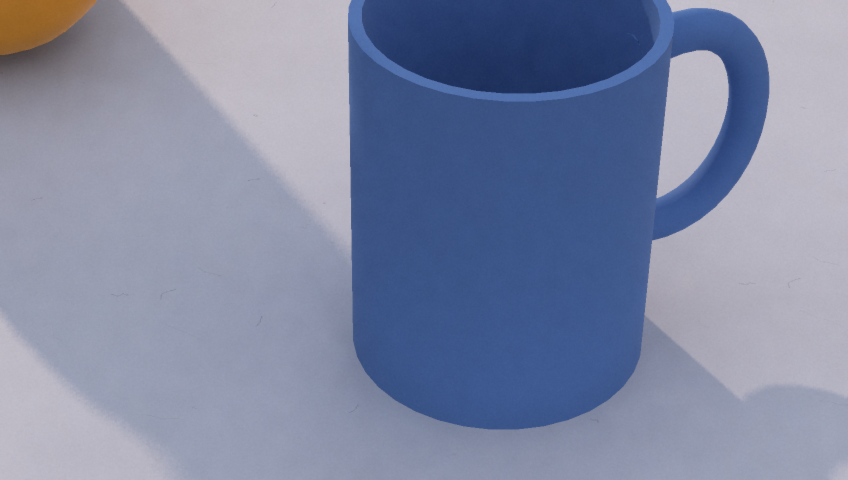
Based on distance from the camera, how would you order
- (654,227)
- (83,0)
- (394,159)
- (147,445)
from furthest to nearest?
(83,0) → (654,227) → (147,445) → (394,159)

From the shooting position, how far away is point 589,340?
427mm

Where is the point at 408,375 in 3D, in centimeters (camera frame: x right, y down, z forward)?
(-0.4, 3.2, 43.6)

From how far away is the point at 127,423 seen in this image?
436mm

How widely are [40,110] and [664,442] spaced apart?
218mm

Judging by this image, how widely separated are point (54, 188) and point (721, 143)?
0.18 meters

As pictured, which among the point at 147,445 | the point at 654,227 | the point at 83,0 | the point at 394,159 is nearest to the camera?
the point at 394,159

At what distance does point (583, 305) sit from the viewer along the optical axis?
420mm

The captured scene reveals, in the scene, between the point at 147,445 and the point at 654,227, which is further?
the point at 654,227

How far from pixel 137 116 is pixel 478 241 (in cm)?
17.1

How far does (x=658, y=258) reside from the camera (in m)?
0.49

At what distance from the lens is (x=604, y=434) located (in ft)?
1.43

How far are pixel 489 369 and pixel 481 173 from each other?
5.3cm

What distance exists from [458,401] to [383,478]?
2.6cm

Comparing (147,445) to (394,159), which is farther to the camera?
(147,445)

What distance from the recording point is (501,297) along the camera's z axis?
413mm

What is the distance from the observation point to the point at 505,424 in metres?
0.43

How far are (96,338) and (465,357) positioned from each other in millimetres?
97

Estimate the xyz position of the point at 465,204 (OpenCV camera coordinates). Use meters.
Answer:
(0.009, -0.008, 0.400)

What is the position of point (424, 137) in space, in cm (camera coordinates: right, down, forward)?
(0.0, -2.2, 39.4)

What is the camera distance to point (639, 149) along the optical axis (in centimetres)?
40.6

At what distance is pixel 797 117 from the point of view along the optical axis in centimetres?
54.6
